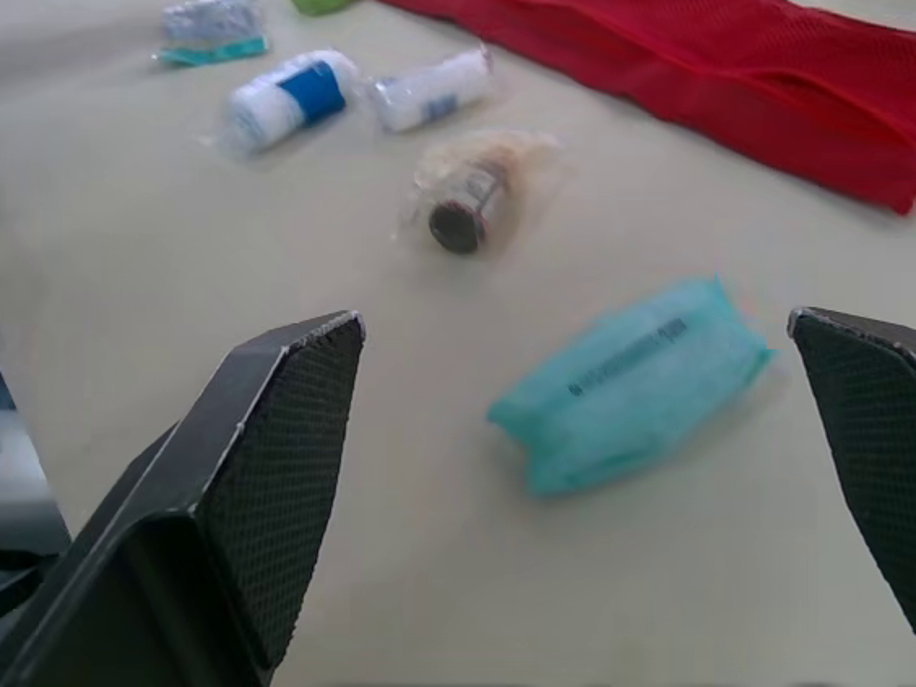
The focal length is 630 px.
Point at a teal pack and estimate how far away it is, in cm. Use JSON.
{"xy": [609, 406], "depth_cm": 20.5}
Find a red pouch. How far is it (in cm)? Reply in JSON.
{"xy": [843, 103], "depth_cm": 33.6}
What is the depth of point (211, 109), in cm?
39.9
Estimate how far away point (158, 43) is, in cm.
46.5
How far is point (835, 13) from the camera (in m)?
0.424
